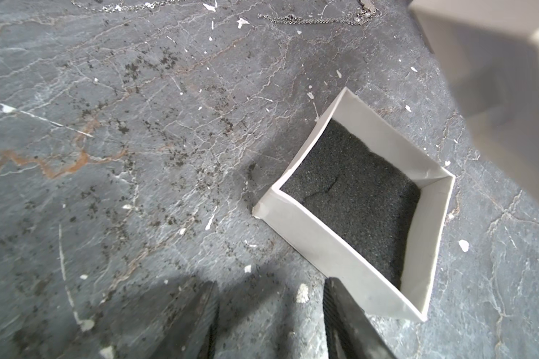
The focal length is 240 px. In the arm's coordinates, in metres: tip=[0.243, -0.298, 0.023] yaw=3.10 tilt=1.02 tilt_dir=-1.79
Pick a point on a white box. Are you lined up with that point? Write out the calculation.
White box: at (317, 242)
Going straight down, the gripper lands at: (264, 297)
Gap right in the picture ≈ 0.016 m
Gap up in the picture ≈ 0.019 m
Picture right, in the arm's axes = (cos(yaw), sin(yaw)) = (cos(3.10), sin(3.10)) = (-0.999, 0.042)
Picture up, in the arm's axes = (-sin(yaw), cos(yaw)) = (-0.042, -0.999)
Move = gap right * picture right + gap up * picture up = 0.016 * (-0.999, 0.042) + 0.019 * (-0.042, -0.999) = (-0.017, -0.018) m
Goal = tip + move = (0.243, -0.298) + (-0.017, -0.018) = (0.226, -0.316) m
Length of the move = sqrt((-0.017)^2 + (-0.018)^2) = 0.025 m
Lined up (within 0.02 m)? 0.025 >= 0.02, so no
